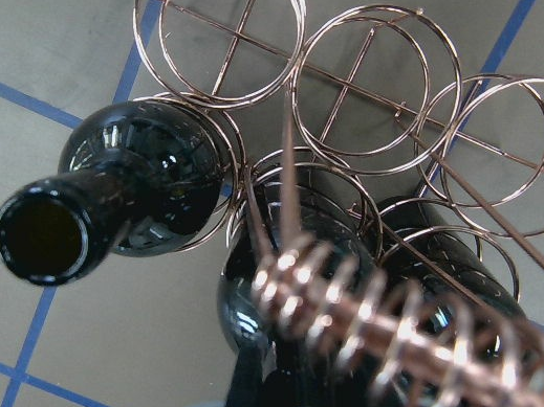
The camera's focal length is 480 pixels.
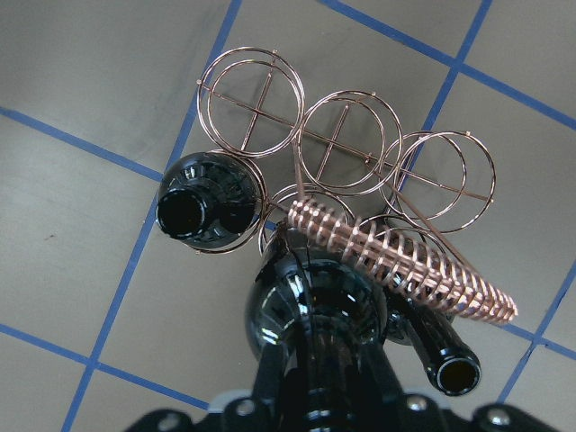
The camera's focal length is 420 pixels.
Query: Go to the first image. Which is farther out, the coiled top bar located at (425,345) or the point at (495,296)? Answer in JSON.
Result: {"result": "point at (495,296)"}
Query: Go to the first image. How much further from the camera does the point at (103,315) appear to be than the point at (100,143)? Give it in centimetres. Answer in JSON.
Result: {"result_cm": 21.8}
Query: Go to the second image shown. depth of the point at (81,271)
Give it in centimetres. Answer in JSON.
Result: {"result_cm": 47.3}
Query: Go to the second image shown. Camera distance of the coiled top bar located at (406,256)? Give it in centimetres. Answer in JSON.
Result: {"result_cm": 15.7}
